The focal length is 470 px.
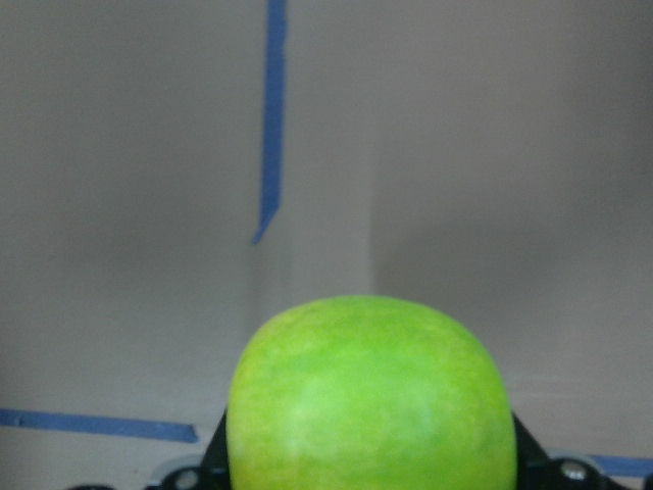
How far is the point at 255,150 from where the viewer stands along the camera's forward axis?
0.225 metres

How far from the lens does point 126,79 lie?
22.8 cm

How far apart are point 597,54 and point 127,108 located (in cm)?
21.5

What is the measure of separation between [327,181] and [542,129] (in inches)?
3.86

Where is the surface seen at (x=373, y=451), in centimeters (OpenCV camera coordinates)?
(1.3, 5.9, 13.4)

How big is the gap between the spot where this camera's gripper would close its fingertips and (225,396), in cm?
10.6

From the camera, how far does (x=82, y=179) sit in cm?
23.7

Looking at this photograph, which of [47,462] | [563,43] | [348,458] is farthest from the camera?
[47,462]

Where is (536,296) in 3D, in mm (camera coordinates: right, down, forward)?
(95, 24, 218)

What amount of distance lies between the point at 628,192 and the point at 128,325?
0.806 ft

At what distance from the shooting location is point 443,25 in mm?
208

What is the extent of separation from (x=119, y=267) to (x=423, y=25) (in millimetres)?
186

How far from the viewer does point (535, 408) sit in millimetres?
224

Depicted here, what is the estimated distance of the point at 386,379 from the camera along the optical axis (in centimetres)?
14.2

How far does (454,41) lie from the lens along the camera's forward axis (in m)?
0.209

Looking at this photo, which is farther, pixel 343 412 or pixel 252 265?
pixel 252 265

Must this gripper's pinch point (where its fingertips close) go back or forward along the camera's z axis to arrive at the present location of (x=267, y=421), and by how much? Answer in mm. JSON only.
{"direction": "back", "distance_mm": 21}

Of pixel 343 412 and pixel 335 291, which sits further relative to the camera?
pixel 335 291

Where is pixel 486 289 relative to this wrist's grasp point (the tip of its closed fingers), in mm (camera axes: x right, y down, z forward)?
(61, -37, 60)

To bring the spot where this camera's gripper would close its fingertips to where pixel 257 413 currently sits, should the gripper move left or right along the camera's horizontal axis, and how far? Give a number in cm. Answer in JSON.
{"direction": "left", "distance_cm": 3.3}

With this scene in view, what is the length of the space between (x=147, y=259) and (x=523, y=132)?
188 millimetres

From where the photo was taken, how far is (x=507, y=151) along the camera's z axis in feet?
0.694

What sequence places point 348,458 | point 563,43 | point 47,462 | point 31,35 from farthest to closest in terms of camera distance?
point 47,462, point 31,35, point 563,43, point 348,458

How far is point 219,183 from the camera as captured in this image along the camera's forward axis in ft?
0.751

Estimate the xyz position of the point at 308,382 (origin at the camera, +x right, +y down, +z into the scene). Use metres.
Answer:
(-0.006, 0.041, 0.143)

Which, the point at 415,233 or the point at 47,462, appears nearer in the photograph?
the point at 415,233

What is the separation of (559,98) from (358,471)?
173 mm
